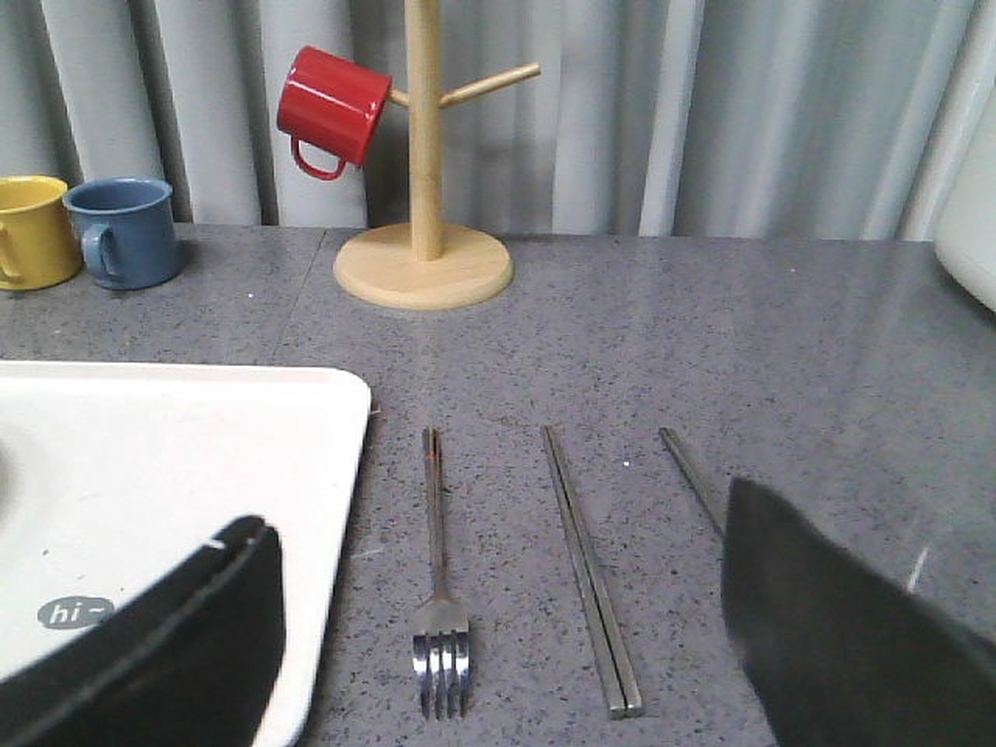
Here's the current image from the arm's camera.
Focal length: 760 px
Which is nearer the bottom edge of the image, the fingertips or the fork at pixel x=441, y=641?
the fork at pixel x=441, y=641

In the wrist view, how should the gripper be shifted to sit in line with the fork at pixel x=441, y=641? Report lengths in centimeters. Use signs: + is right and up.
-2.7, -16.4

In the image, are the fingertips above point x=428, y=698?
yes

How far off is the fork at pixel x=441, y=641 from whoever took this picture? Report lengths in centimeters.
33.5

